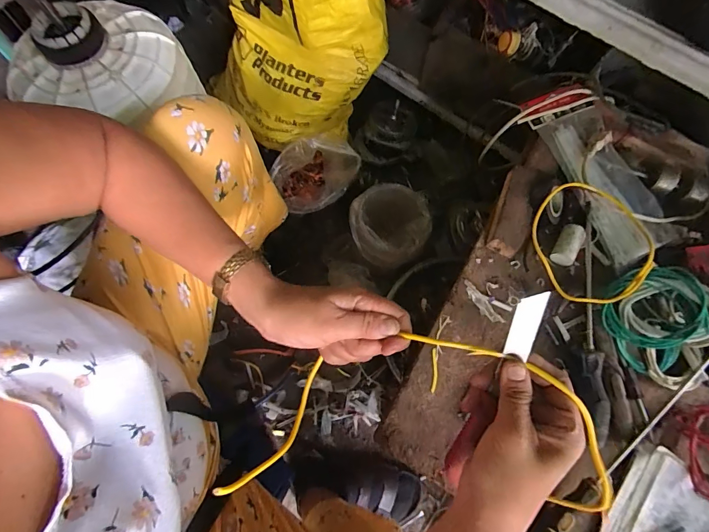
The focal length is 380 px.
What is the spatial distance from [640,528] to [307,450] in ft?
1.79

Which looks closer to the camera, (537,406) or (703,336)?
(537,406)

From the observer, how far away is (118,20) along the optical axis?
58.2 centimetres

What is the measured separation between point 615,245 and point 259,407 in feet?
2.19

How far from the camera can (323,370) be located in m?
0.78

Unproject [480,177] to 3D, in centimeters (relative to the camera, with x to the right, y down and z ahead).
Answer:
(30.7, -21.5, 92.1)

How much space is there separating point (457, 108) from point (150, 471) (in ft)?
2.84

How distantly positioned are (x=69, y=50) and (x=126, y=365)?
1.683ft

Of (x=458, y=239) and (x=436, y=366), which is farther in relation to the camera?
(x=458, y=239)

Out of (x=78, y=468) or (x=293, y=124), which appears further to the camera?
(x=293, y=124)

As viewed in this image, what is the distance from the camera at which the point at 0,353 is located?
19.7 centimetres

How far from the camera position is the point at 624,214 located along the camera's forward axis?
1.652ft

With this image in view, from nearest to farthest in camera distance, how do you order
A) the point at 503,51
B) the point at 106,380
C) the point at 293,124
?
the point at 106,380, the point at 503,51, the point at 293,124

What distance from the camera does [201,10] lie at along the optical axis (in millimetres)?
1056

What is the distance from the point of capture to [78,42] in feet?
1.74

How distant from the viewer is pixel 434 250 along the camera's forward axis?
82.0 centimetres

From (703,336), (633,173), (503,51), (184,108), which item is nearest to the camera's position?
(184,108)

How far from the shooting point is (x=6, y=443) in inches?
7.63

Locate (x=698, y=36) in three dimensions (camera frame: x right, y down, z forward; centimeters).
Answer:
(45.6, -30.5, 50.0)

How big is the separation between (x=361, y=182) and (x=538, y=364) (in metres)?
0.70

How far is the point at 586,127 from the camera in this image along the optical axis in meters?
0.56

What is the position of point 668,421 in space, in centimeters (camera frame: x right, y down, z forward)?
(39.1, 19.3, 46.9)

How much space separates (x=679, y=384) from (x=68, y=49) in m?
0.93
